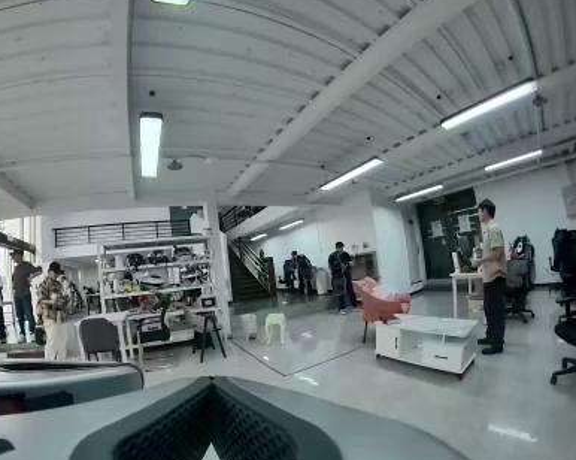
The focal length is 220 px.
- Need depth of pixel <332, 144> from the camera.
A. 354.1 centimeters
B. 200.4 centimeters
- A
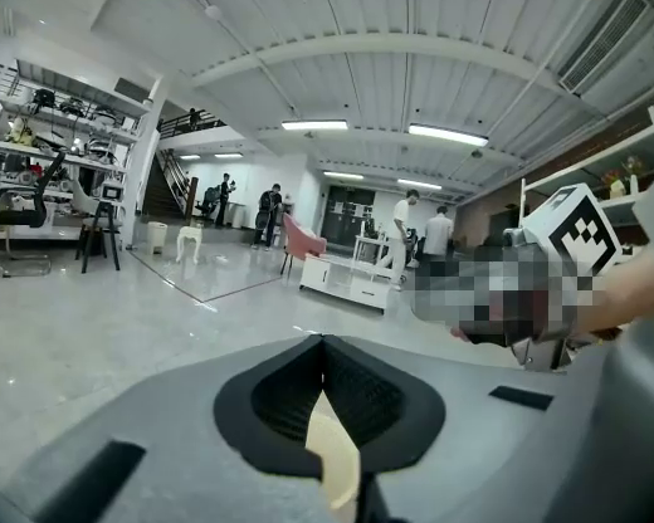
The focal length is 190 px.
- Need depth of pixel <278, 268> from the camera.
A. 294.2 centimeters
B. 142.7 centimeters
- A
